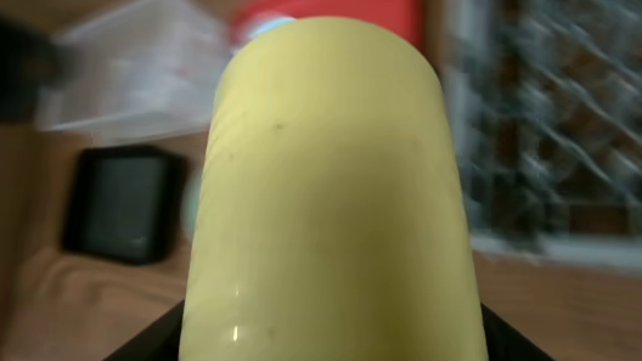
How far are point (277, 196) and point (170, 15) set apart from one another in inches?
25.17

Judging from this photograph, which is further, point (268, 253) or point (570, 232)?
point (570, 232)

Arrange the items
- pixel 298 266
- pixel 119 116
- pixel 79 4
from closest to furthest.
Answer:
pixel 298 266 → pixel 119 116 → pixel 79 4

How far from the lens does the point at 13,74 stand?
0.23 metres

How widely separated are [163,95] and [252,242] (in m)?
0.51

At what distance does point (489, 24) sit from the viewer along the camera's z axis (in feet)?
1.18

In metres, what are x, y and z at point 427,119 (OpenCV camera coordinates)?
(0.024, -0.013, 0.086)

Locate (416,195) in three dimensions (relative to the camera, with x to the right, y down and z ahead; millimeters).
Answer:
(18, 3, 75)

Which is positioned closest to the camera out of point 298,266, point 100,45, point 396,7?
point 298,266

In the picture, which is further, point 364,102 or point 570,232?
point 570,232

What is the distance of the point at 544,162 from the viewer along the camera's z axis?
1.125 feet

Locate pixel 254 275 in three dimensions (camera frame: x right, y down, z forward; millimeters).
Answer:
(-11, 16, 68)

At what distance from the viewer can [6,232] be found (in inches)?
33.12

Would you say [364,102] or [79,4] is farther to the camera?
[79,4]

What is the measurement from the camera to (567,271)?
0.33m

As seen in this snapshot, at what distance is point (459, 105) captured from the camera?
0.30m

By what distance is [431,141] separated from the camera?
8.4 cm

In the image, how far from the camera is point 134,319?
61.6 cm

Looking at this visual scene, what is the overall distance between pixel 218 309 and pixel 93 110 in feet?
2.58

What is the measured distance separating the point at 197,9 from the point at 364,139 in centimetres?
57.4

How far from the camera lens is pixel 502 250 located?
26.4cm

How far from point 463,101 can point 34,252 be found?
2.951ft

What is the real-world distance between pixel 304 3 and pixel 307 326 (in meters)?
0.55
